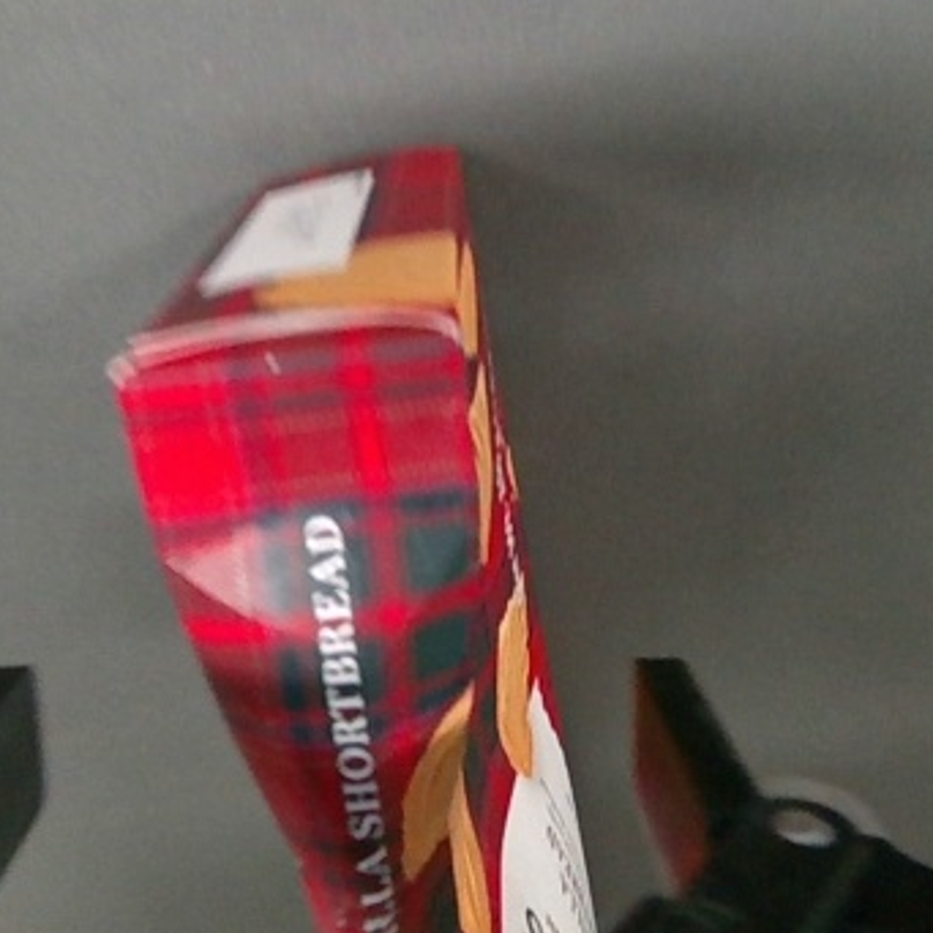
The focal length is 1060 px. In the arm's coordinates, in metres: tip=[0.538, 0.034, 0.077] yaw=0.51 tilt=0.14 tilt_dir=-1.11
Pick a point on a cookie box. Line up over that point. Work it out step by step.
Cookie box: at (358, 604)
Where the gripper would land: (327, 672)
Offset right in the picture ≈ 0.007 m
Offset up in the picture ≈ 0.035 m
Picture right, in the arm's axes = (cos(yaw), sin(yaw)) = (cos(0.51), sin(0.51)) = (0.873, 0.488)
Picture up, in the arm's axes = (-sin(yaw), cos(yaw)) = (-0.488, 0.873)
Move = offset right × picture right + offset up × picture up = 0.007 × (0.873, 0.488) + 0.035 × (-0.488, 0.873) = (-0.011, 0.034) m
New position = tip + move = (0.538, 0.034) + (-0.011, 0.034) = (0.527, 0.068) m
Length of the move = √((-0.011)² + 0.034²) = 0.036 m
Lined up to begin with (within 0.02 m)? 0.036 ≥ 0.02, so no
